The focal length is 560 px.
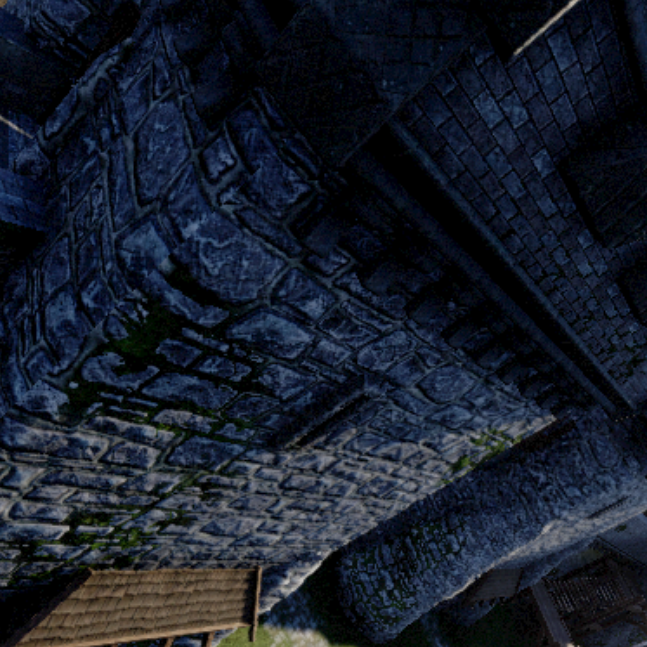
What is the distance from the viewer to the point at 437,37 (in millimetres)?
3584

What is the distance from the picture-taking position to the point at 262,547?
39.0 ft

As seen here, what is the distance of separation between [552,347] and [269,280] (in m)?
4.55

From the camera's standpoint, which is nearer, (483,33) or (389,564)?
(483,33)

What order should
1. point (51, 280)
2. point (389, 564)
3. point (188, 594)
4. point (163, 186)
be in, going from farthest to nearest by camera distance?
point (389, 564) > point (188, 594) > point (51, 280) > point (163, 186)

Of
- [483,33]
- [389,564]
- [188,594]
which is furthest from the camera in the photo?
[389,564]

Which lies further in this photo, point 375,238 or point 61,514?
point 61,514

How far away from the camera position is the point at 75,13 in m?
9.13

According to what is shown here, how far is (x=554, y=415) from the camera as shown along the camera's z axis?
1090 cm

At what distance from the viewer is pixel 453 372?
8382 mm

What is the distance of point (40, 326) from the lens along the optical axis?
5978 mm

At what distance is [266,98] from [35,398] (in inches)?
154

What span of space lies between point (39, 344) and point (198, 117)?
282 centimetres

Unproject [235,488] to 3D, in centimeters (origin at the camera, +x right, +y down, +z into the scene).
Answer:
(-143, 273, 912)

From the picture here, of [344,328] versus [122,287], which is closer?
[122,287]

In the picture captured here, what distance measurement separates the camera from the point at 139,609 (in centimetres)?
1070

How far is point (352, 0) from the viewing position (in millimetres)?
3633

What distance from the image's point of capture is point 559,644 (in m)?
28.8

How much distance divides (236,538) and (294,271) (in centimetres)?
733

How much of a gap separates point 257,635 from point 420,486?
10.8 meters

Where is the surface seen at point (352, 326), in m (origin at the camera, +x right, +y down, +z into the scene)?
(0.37, 0.06, 6.66)

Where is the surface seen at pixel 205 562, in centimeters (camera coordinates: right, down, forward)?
(-242, 499, 1148)

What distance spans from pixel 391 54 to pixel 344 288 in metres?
2.76
